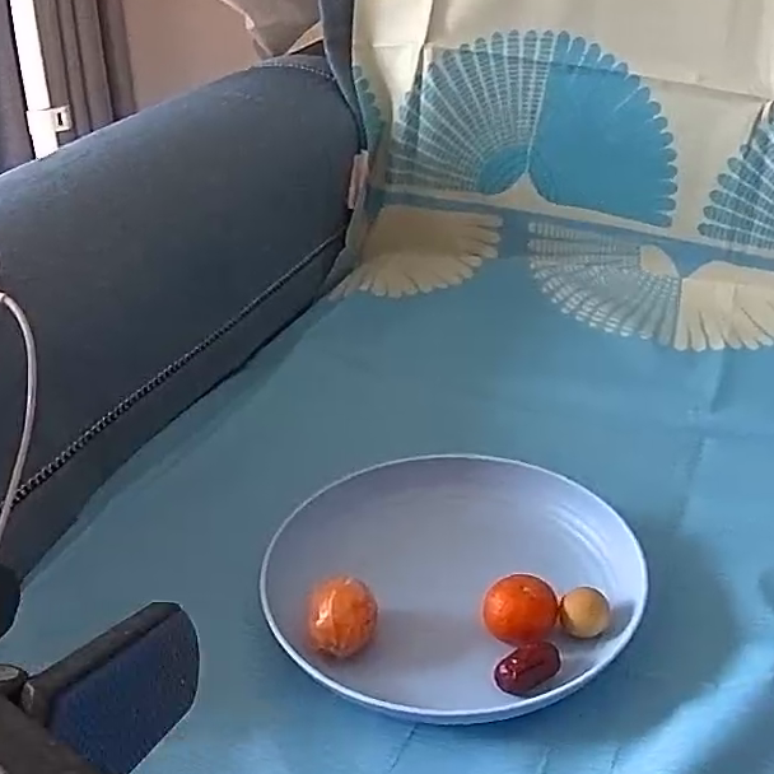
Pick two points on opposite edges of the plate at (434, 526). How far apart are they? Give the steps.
Physical size: about 19.5 cm
Edge pixels: (261, 590), (647, 590)
Size in the image = 647 - 261 = 386 px
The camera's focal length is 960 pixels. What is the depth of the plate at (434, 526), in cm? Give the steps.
Distance = focal length * physical size / size in the image = 960 * 19.5 / 386 = 48.5 cm
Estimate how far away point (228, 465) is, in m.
0.57
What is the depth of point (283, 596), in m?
0.47
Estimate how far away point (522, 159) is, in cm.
82.5
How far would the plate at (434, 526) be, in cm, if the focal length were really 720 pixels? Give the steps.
Distance = focal length * physical size / size in the image = 720 * 19.5 / 386 = 36.4 cm
